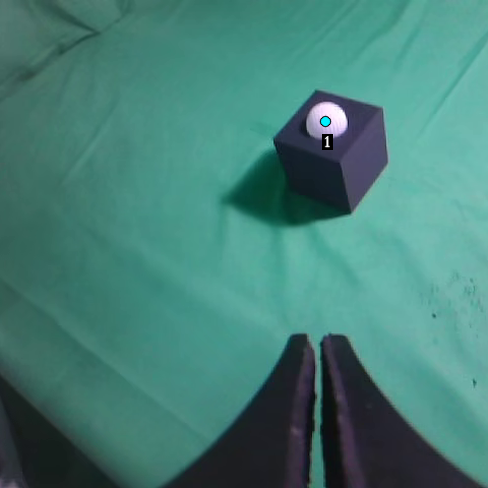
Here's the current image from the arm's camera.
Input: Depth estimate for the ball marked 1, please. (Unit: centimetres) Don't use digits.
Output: forty-six centimetres
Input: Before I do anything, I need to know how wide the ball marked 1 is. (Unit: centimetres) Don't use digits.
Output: four centimetres
